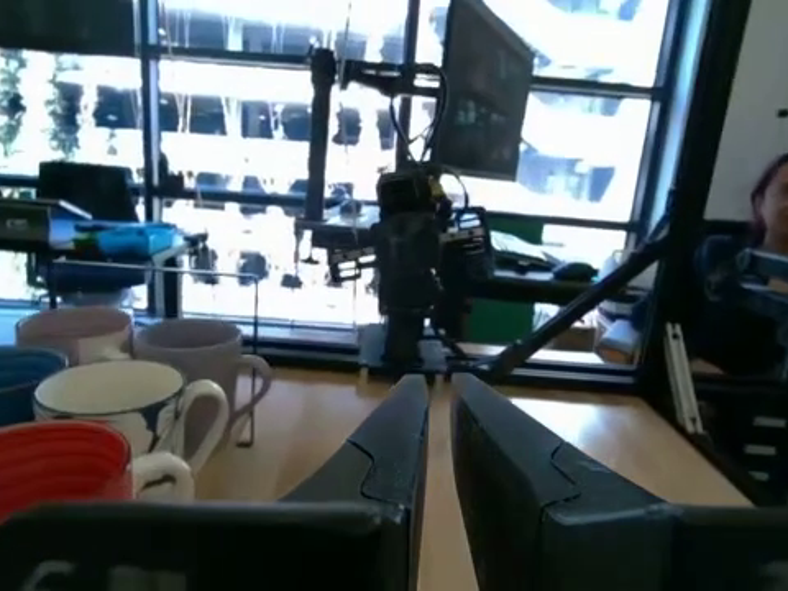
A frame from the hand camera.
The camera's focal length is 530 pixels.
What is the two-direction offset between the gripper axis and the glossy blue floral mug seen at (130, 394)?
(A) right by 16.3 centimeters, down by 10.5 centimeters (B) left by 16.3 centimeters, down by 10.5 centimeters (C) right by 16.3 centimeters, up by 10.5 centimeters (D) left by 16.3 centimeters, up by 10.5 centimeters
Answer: (B)
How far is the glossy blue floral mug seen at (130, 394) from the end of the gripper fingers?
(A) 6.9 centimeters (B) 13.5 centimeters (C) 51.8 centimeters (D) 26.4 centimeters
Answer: (D)
